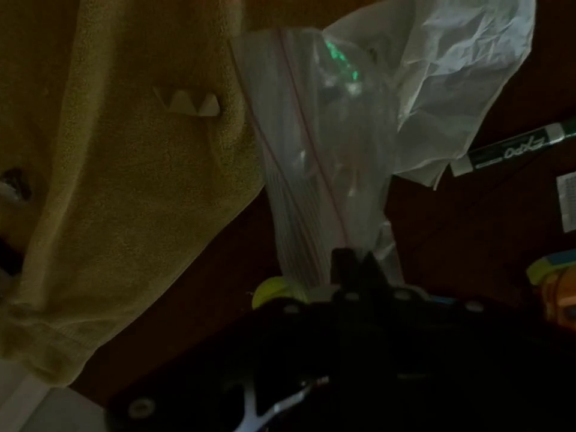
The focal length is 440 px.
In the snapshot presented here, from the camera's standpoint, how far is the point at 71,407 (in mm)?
1851

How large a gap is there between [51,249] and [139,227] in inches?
5.06

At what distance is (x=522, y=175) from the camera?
0.421 meters

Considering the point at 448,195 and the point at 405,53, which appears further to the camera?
the point at 448,195

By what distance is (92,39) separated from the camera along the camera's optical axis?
1.309ft

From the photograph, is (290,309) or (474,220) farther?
(474,220)

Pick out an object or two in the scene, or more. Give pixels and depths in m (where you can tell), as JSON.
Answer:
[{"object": "clear bag", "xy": [324, 155]}, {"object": "cloth", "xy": [158, 198], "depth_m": 0.494}]

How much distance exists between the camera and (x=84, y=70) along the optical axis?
414 millimetres

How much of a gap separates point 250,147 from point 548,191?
28.8cm

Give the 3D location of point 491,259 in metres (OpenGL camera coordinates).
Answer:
(0.214, -0.046, -0.471)

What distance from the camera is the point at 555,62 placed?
36.9 cm

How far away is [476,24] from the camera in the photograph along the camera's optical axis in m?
0.343

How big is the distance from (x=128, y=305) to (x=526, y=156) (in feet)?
1.649

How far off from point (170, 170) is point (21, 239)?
24.4cm

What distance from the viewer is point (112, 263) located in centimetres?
55.4

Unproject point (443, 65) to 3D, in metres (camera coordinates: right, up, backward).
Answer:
(0.125, 0.122, -0.361)

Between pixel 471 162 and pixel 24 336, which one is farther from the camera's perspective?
pixel 24 336

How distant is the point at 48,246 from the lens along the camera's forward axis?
1.775ft
